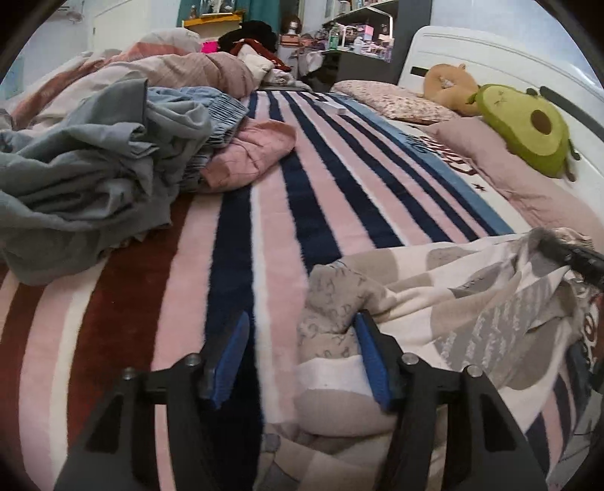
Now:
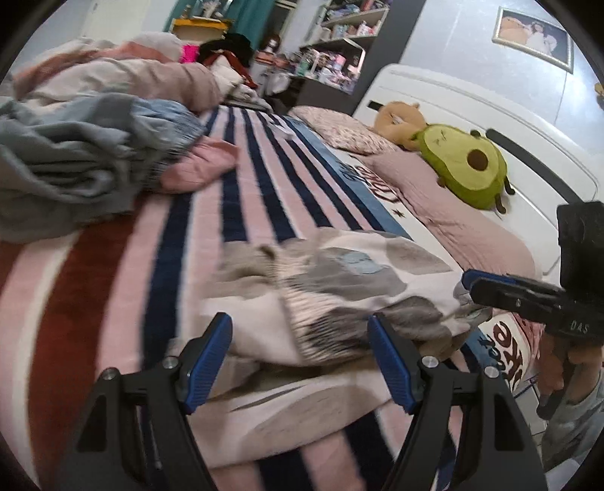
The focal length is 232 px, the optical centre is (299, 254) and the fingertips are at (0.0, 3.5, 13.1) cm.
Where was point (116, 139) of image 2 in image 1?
[125, 134]
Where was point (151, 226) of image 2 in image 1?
[200, 241]
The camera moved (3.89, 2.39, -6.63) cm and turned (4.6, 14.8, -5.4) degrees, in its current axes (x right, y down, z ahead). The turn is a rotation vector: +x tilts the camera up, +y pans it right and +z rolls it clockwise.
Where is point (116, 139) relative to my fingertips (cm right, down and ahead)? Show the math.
Match in image 1: (125, 134)
Lens distortion: too large to triangulate
Depth ≈ 14.7 cm
Right of the camera ≈ -17.4 cm
Down from the camera ≈ -10.9 cm
From the fingertips = (right, down, depth) - fingertips = (-17.4, -10.9, 14.7) - (0.0, 3.5, 13.1) = (-17.4, -14.4, 1.6) cm
Would the fingertips close on that exact spot? no
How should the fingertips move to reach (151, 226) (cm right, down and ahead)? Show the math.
Match in image 1: (200, 241)
Lens distortion: too large to triangulate
Depth ≈ 22.4 cm
Right of the camera ≈ -16.9 cm
Down from the camera ≈ -3.1 cm
From the fingertips = (right, down, depth) - fingertips = (-16.9, -3.1, 22.4) - (0.0, 3.5, 13.1) = (-16.9, -6.6, 9.3) cm
Would the fingertips close on that exact spot? no
